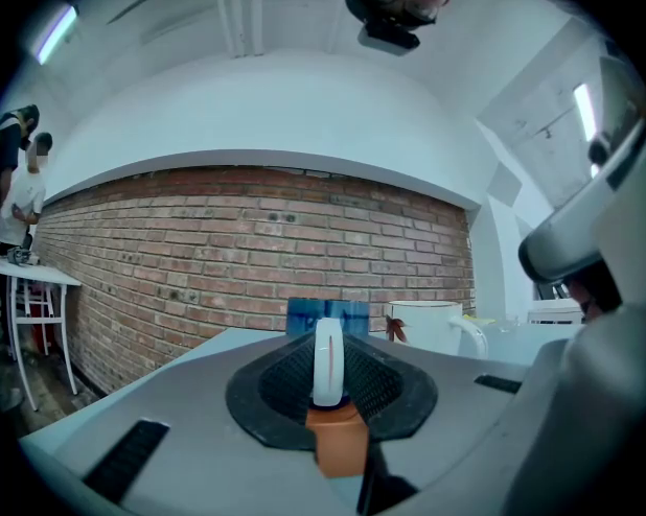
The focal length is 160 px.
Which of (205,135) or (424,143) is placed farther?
(424,143)

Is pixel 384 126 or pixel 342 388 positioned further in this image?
pixel 384 126

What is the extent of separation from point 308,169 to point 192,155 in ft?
1.693

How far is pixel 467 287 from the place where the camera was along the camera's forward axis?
0.689 m

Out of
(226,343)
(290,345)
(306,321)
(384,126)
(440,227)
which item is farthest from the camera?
(440,227)

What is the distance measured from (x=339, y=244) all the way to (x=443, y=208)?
2.267ft

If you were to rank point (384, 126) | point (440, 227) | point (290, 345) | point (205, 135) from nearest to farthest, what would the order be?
point (290, 345), point (205, 135), point (384, 126), point (440, 227)

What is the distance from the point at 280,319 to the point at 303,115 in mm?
868

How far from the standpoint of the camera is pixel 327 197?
0.653 m

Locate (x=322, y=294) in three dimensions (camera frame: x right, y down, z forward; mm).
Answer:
(-2, 134, 574)

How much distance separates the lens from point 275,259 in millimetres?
572

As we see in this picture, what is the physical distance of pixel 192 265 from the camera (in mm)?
515

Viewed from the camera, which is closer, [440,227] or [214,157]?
[214,157]

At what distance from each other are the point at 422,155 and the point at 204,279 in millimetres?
1125

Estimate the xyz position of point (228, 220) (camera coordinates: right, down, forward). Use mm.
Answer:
(-378, -149, 570)

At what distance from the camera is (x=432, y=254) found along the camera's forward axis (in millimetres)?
685

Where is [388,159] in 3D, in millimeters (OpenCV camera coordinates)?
(278, -423, 581)

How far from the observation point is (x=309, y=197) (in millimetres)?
641

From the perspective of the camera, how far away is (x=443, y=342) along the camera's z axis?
0.345 ft

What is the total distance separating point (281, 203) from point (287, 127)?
327mm

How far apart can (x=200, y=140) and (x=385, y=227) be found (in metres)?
0.897

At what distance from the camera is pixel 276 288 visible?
55.2 centimetres

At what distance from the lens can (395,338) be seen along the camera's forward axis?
126 millimetres
